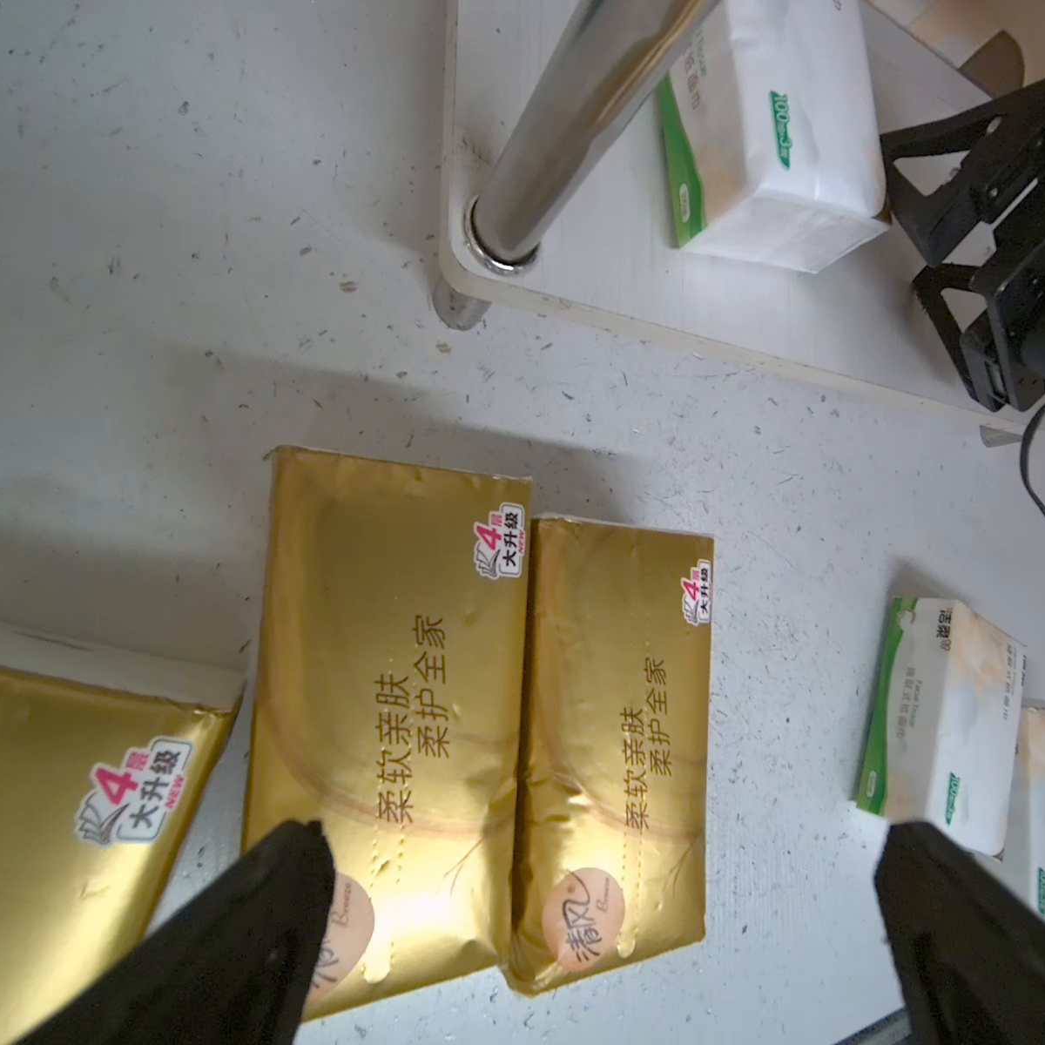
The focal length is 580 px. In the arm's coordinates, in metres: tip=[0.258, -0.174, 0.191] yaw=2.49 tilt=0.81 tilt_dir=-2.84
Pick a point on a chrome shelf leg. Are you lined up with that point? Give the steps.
Chrome shelf leg: pixel (569, 118)
Spot straight below the gripper: (436, 742)
Error right in the picture ~ 0.011 m
Error up in the picture ~ 0.160 m
Picture right, in the arm's axes = (cos(yaw), sin(yaw)) = (cos(2.49), sin(2.49)) = (-0.795, 0.606)
Picture up, in the arm's axes = (-sin(yaw), cos(yaw)) = (-0.606, -0.795)
Move = error right * picture right + error up * picture up = 0.011 * (-0.795, 0.606) + 0.160 * (-0.606, -0.795) = (-0.106, -0.121) m
Target = tip + move = (0.258, -0.174) + (-0.106, -0.121) = (0.152, -0.295) m
Length of the move = sqrt((-0.106)**2 + (-0.121)**2) = 0.161 m
Lined up (within 0.02 m)? 0.161 >= 0.02, so no
